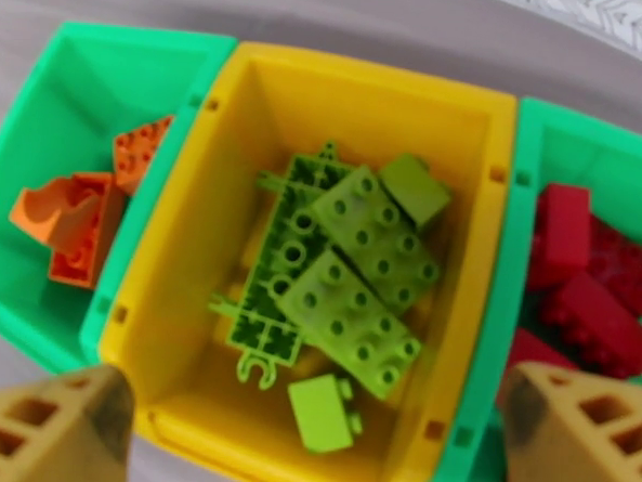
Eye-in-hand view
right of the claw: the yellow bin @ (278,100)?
No
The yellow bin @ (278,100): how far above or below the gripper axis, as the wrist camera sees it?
Up by 0.021 m
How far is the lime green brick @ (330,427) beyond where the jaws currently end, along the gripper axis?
0.039 m
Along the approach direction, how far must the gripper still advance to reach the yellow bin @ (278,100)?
0.139 m
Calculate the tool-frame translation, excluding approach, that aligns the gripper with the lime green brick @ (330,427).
Right by 0.001 m; down by 0.079 m
